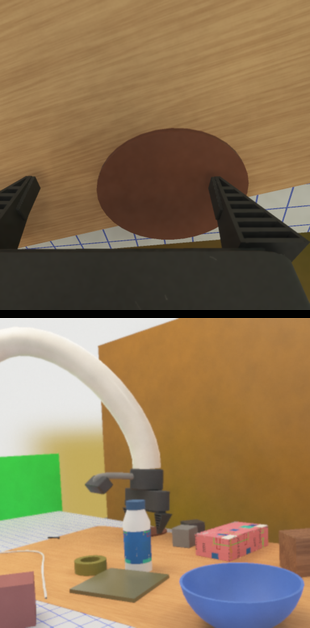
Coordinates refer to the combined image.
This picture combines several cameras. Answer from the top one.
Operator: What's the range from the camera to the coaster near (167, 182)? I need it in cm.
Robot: ~14.4cm
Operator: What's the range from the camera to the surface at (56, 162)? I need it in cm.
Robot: ~13.9cm
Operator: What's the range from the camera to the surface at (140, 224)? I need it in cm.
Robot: ~16.8cm
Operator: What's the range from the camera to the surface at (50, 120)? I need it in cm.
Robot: ~12.2cm
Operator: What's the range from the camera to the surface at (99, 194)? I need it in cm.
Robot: ~14.9cm
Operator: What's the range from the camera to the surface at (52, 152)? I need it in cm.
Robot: ~13.4cm
